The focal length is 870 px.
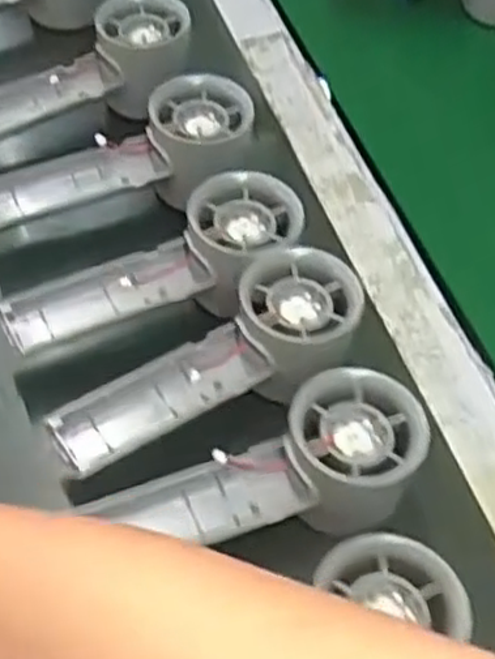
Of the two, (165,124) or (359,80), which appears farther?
(359,80)

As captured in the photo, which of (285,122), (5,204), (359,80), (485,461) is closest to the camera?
(485,461)

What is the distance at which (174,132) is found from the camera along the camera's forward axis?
48.0 cm

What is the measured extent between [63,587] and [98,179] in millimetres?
303

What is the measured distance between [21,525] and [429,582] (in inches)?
6.67

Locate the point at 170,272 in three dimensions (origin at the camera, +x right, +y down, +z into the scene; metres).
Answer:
(-0.040, -0.029, 0.449)

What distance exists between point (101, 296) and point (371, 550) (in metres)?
0.189

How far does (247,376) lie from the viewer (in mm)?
411

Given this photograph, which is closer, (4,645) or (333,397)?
(4,645)

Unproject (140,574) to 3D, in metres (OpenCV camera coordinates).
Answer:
(-0.030, 0.068, 0.237)

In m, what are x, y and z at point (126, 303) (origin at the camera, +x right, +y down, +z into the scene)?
(-0.062, -0.013, 0.440)

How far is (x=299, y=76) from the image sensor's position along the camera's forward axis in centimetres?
59.8

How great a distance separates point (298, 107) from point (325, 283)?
0.176m

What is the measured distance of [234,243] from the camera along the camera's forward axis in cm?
43.7

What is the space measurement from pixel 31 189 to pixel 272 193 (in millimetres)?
138

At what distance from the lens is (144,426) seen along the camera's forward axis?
1.324 feet

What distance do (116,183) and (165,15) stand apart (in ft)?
0.388

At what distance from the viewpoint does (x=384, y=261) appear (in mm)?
500

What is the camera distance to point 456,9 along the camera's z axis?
662 millimetres

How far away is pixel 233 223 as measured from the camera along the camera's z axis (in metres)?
0.449

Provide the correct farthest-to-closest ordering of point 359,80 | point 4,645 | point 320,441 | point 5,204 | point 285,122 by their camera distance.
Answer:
point 359,80
point 285,122
point 5,204
point 320,441
point 4,645

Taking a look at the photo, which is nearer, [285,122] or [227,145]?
[227,145]

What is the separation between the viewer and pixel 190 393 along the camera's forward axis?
407mm
